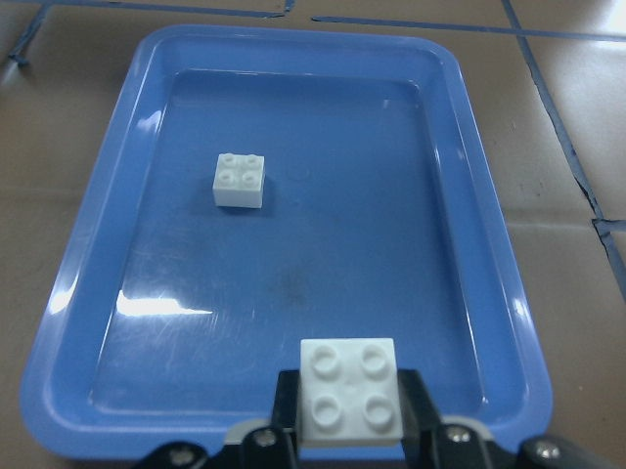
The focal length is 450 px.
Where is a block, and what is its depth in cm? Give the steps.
Pixel: (348, 375)
Edges: (350, 339), (351, 445)
Apparent span = sqrt((351 - 350)**2 + (445 - 339)**2) = 106 px
True span ~ 3.2 cm
Depth = focal length * true span / apparent span = 450 * 3.2 / 106 = 13.6 cm
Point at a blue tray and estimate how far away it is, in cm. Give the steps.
Pixel: (186, 298)
Edges: (68, 244), (505, 233)
Apparent span = sqrt((505 - 68)**2 + (244 - 233)**2) = 437 px
True span ~ 26.2 cm
Depth = focal length * true span / apparent span = 450 * 26.2 / 437 = 27.0 cm
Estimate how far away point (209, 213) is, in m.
0.314
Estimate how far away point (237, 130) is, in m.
0.362
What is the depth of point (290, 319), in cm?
27.4
